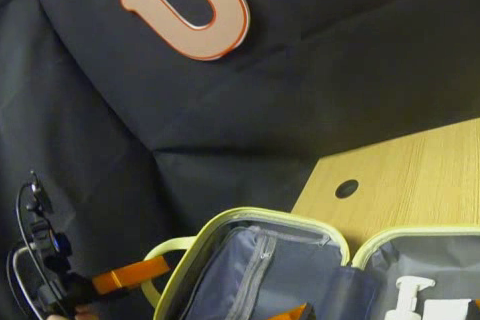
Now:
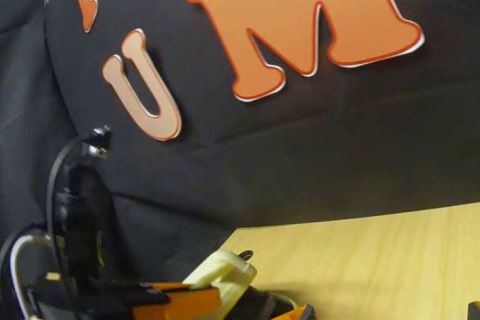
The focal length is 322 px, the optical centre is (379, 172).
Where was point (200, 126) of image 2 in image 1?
[279, 18]
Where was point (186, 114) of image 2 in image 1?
[257, 7]
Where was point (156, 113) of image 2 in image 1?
[207, 21]
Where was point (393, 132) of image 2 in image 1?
out of view
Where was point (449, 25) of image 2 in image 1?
out of view
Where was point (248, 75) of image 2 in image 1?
out of view
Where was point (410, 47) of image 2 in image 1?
out of view
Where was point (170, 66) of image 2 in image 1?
out of view
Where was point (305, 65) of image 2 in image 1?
out of view
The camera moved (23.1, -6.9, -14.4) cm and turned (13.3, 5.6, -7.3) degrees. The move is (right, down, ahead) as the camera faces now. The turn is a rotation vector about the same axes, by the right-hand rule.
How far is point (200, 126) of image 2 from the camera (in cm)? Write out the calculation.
Same point in image 1: (279, 18)
Lens distortion: too large to triangulate
Depth by eye ≈ 62.2 cm
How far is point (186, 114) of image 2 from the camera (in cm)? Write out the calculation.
Same point in image 1: (257, 7)
Lens distortion: too large to triangulate
Depth by eye ≈ 60.4 cm
